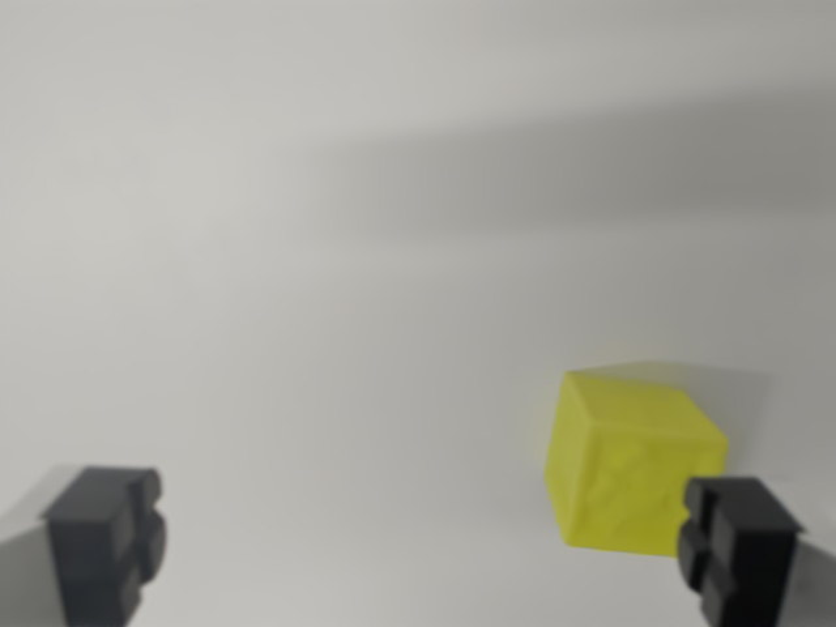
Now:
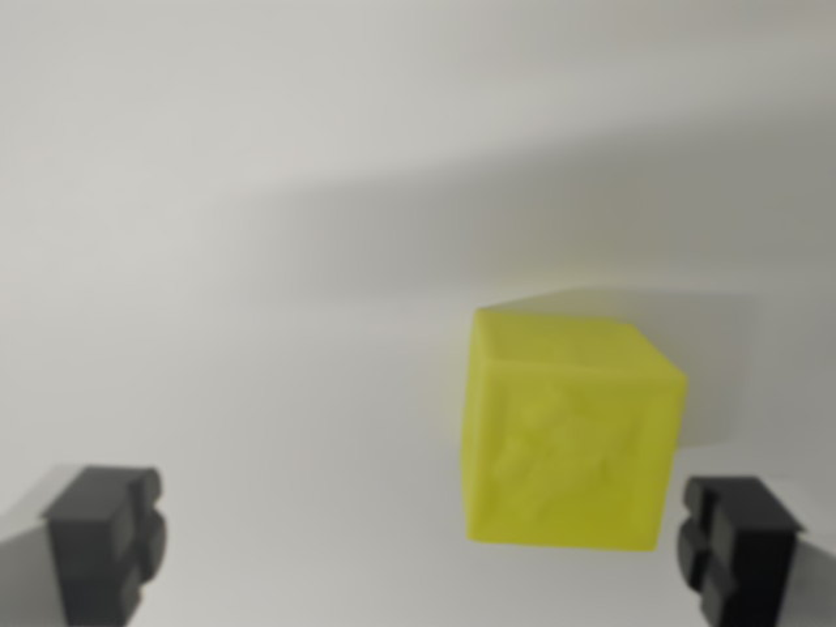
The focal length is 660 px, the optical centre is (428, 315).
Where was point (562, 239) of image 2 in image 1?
[634, 326]
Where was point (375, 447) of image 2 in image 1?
[479, 470]
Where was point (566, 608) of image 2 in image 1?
[613, 600]
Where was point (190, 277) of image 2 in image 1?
[356, 338]
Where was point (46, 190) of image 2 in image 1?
[259, 270]
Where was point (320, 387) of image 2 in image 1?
[443, 423]
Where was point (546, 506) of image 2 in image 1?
[623, 523]
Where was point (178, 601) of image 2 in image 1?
[315, 579]
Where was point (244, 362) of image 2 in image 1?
[388, 401]
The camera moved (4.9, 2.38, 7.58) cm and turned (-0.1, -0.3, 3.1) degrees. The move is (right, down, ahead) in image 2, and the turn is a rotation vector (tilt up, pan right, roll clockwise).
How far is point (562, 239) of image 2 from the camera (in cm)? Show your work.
Match in image 1: (634, 326)
Lens distortion: small
Corrected for the turn = (634, 326) rotated by (0.1, 0.3, -3.1) degrees = (638, 314)
Parallax in x = 638 − 562 = 76 px
Pixels from centre = 638 − 428 = 210 px
Depth = (focal length × move right − pixels from centre × move ahead) ÷ parallax = (660 × 4.9 − 210 × 7.58) ÷ 76 = (3234 − 1591.8) ÷ 76 = 1642.2 ÷ 76 = 21.6 cm
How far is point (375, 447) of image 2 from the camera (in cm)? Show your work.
Match in image 1: (479, 470)
Lens distortion: small
Corrected for the turn = (479, 470) rotated by (0.1, 0.3, -3.1) degrees = (491, 466)
Parallax in x = 491 − 375 = 116 px
Pixels from centre = 491 − 428 = 63 px
Depth = (focal length × move right − pixels from centre × move ahead) ÷ parallax = (660 × 4.9 − 63 × 7.58) ÷ 116 = (3234 − 477.54) ÷ 116 = 2756.46 ÷ 116 = 23.8 cm
